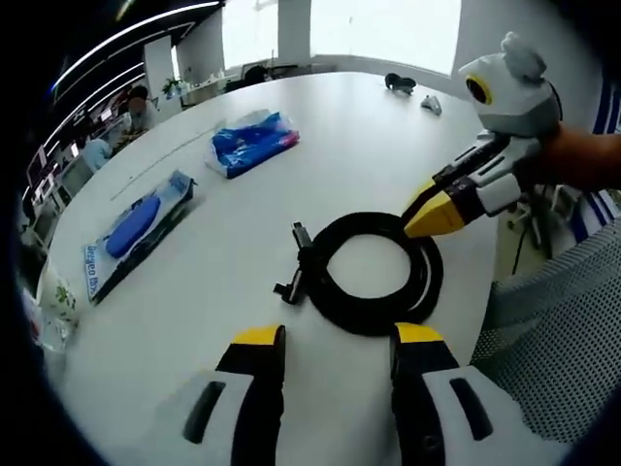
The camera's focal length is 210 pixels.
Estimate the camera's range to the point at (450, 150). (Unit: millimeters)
315 mm
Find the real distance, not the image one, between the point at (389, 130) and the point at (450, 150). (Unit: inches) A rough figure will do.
5 in
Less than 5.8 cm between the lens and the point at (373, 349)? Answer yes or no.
No
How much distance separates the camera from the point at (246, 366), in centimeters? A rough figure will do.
7 cm
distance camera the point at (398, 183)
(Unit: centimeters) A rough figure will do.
23 cm
